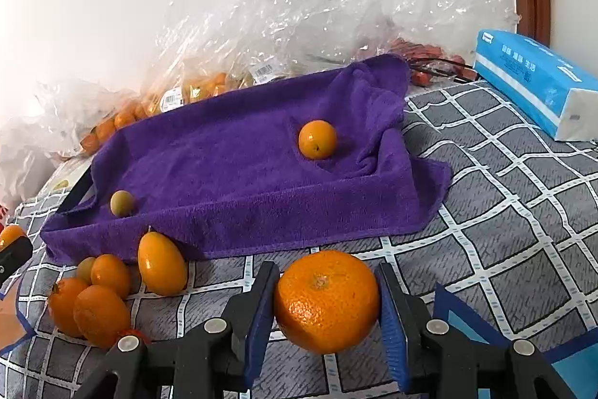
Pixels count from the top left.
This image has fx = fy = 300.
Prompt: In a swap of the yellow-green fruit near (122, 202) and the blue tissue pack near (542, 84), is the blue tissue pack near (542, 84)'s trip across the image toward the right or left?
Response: Left.

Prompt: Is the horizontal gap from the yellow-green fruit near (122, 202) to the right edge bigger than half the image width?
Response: Yes.

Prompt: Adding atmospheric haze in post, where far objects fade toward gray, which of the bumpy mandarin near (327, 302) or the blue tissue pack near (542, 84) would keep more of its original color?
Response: The bumpy mandarin.

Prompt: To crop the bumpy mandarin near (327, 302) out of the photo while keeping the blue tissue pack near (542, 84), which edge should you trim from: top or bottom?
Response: Bottom.

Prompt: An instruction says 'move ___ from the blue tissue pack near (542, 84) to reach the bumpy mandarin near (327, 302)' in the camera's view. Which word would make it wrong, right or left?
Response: Right.

